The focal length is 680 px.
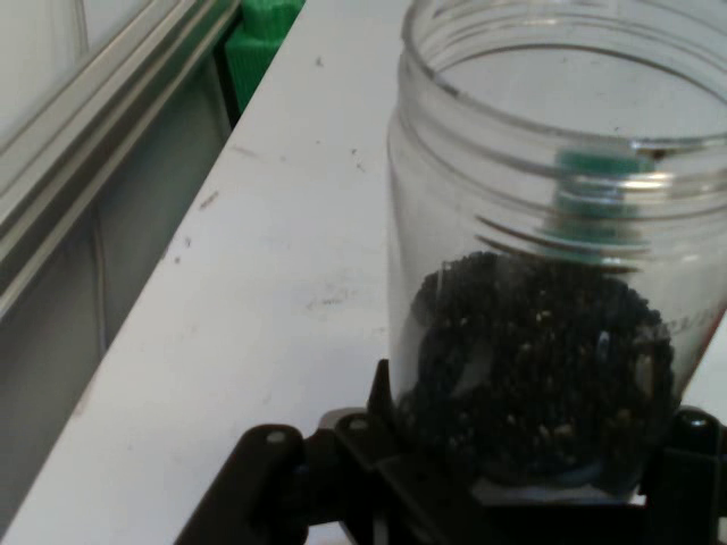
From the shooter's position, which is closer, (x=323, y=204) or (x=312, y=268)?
(x=312, y=268)

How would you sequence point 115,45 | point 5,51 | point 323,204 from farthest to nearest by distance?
point 115,45
point 5,51
point 323,204

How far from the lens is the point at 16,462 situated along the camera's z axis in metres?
0.57

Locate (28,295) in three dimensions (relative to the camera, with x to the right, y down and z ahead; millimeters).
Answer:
(-227, 16, 470)

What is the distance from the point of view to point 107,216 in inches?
26.18

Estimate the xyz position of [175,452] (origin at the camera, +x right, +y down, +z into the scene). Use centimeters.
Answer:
(-8.0, 7.7, 29.5)

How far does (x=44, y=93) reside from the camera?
0.56m

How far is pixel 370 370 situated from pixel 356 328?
0.03 metres

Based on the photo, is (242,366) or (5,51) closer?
(242,366)

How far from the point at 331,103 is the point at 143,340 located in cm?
23.3

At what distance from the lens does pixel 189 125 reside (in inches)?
32.76

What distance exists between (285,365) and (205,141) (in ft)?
2.05

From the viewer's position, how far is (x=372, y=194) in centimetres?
41.3

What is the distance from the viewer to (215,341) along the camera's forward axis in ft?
1.11

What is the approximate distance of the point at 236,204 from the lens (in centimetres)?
41.6

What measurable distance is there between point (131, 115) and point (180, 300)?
27.9 cm

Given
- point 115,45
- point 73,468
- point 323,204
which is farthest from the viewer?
point 115,45

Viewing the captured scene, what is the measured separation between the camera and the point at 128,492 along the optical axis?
28.3 cm

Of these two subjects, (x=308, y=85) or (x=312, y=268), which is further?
(x=308, y=85)

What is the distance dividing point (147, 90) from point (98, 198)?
117 mm

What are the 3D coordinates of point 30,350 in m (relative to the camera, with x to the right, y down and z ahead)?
(-0.275, 0.064, 0.571)

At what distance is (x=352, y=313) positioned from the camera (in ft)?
1.13

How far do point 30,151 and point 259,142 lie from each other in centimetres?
17.1
